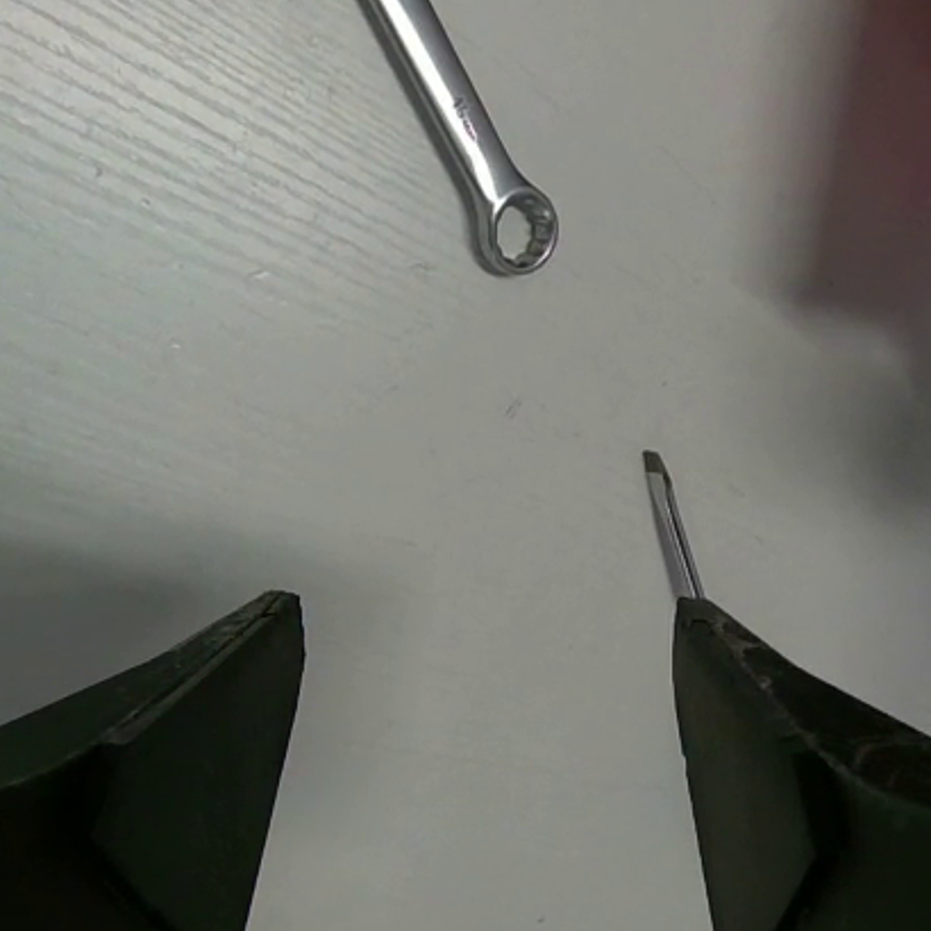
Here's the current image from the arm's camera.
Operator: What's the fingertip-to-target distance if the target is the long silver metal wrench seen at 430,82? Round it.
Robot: 6 inches
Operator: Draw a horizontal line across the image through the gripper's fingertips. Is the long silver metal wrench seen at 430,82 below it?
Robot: no
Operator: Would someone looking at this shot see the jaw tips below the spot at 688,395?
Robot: yes
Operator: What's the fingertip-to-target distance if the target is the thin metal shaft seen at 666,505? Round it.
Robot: 6 inches
